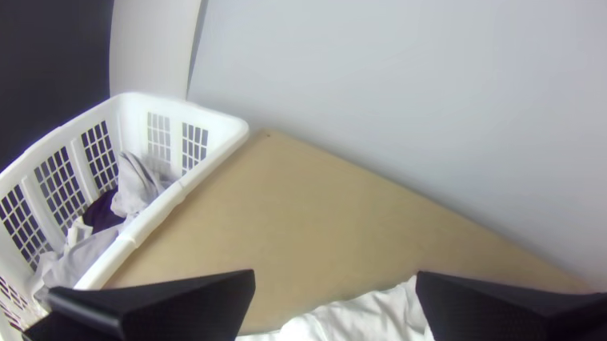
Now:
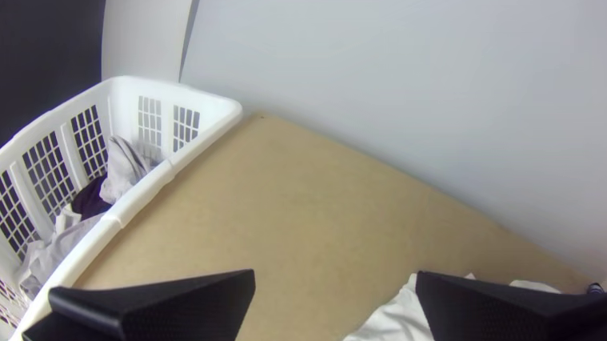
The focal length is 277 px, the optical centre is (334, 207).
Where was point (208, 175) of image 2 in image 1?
[217, 194]
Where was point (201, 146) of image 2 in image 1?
[211, 167]
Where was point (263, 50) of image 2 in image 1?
[268, 66]
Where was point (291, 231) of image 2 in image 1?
[296, 248]
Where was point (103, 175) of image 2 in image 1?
[114, 189]
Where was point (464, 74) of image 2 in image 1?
[465, 86]
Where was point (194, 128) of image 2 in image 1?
[203, 145]
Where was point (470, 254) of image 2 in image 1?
[470, 266]
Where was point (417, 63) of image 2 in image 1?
[418, 77]
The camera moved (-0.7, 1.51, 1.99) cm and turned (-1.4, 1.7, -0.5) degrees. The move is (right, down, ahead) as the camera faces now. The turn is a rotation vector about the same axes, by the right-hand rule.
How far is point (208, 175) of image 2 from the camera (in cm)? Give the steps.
Same point in image 1: (217, 194)
Lens distortion: too large to triangulate
Estimated depth ≈ 35.3 cm
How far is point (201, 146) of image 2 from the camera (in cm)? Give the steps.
Same point in image 1: (211, 167)
Lens distortion: too large to triangulate
Estimated depth ≈ 36.6 cm
